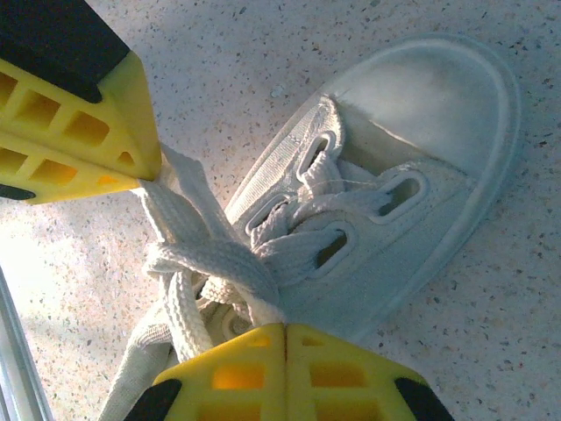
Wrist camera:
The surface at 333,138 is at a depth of 13.7 centimeters.
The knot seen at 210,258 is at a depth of 9.6 centimeters.
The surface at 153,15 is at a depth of 25.4 centimeters.
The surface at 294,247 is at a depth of 11.6 centimeters.
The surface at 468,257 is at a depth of 15.9 centimeters.
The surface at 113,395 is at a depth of 14.2 centimeters.
